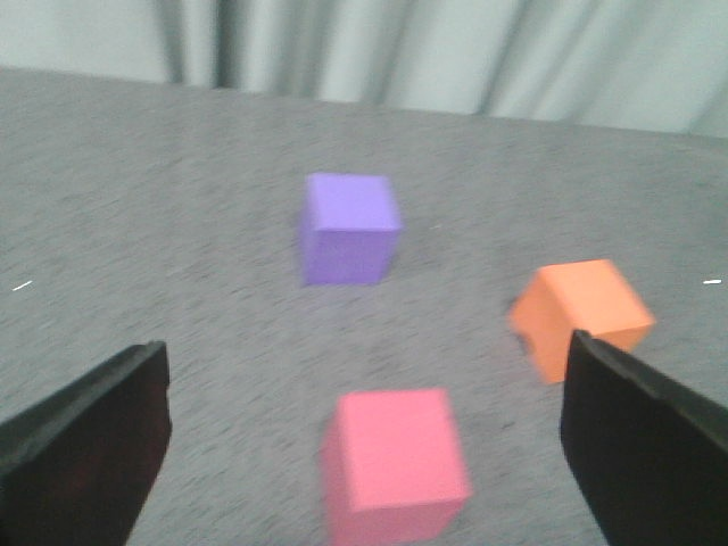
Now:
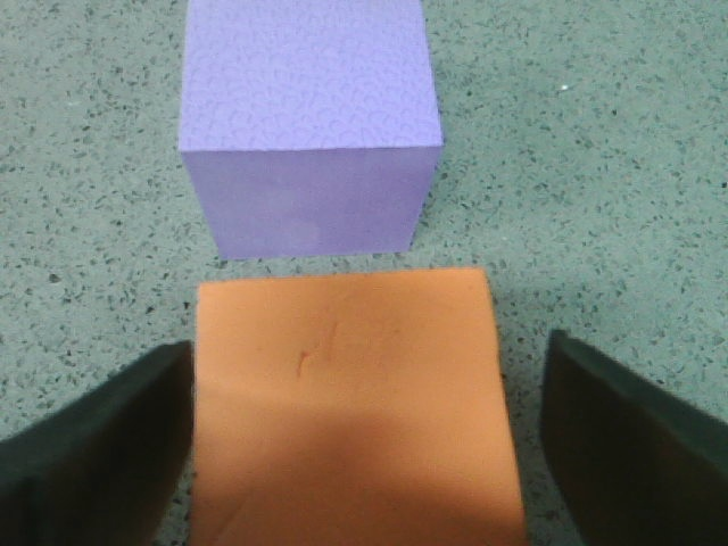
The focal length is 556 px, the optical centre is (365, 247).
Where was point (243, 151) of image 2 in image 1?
[335, 231]
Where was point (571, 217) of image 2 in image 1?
[440, 274]
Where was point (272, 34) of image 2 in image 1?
[336, 198]
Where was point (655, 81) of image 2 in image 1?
[470, 226]
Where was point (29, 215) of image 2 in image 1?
[220, 268]
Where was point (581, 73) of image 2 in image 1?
[440, 222]
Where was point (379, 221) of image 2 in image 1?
[370, 265]
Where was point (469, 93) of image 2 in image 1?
hidden
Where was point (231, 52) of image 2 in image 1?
[324, 203]
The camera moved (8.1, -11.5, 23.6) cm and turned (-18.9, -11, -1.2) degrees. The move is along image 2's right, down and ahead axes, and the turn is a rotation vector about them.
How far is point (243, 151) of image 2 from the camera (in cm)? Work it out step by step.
Same point in image 1: (335, 231)
Lens distortion: small
Without the rotation = (335, 231) rotated by (18.9, 11, 1.2) degrees = (447, 37)
Shift in x = 447 - 243 = 204 px
Pixels from centre = 447 - 365 = 82 px
Depth = (focal length * move right - pixels from centre * move ahead) / shift = (556 * 8.1 - 82 * 23.6) / 204 = (4503.6 - 1935.2) / 204 = 2568.4 / 204 = 12.6 cm
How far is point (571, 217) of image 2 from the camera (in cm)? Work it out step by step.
Same point in image 1: (440, 274)
Lens distortion: small
Without the rotation = (440, 274) rotated by (18.9, 11, 1.2) degrees = (561, 85)
Shift in y = 85 - 217 = -132 px
Pixels from centre = 85 - 247 = -162 px
Depth = (focal length * move down - pixels from centre * move ahead) / shift = (556 * (-11.5) - (-162) * 23.6) / (-132) = (-6394 - (-3823.2)) / (-132) = -2570.8 / (-132) = 19.5 cm
